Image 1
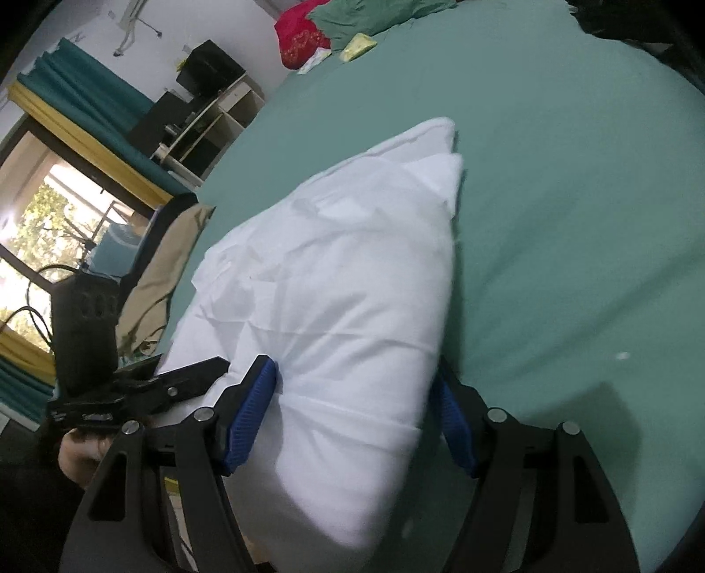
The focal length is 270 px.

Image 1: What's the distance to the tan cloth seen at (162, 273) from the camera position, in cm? Around 40.6 cm.
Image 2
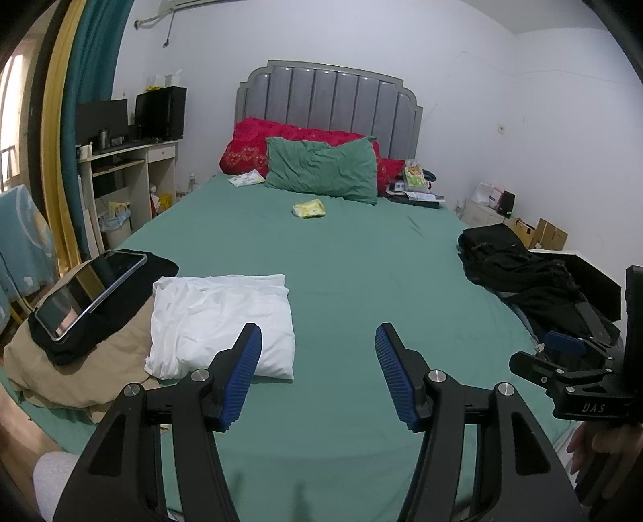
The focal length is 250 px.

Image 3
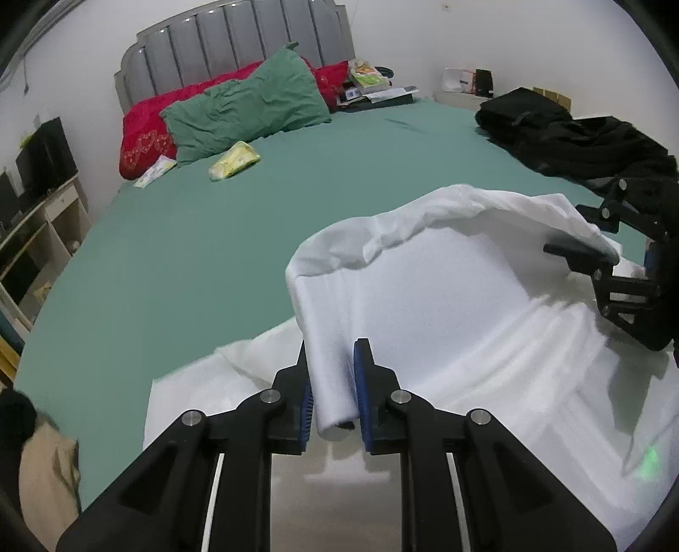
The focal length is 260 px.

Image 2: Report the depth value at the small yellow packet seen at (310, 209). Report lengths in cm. 92.9 cm, roughly.
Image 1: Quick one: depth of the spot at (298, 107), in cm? Roughly 51.0 cm from the viewpoint.
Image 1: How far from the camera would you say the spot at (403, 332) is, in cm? Maybe 9.4 cm.
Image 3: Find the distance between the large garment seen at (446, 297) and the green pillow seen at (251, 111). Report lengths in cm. About 89.6 cm apart.
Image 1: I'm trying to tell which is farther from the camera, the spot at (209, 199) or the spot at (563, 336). The spot at (209, 199) is farther.
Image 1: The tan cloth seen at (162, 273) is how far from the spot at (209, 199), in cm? Approximately 25.0 cm.
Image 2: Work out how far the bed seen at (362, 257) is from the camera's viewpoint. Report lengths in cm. It's about 68.2 cm away.
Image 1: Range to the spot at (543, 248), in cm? It's roughly 9.6 cm from the lens.
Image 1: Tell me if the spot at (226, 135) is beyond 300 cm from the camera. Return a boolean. false
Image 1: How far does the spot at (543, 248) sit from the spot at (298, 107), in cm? I get 61.6 cm.
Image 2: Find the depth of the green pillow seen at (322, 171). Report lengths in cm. About 121.3 cm from the camera.
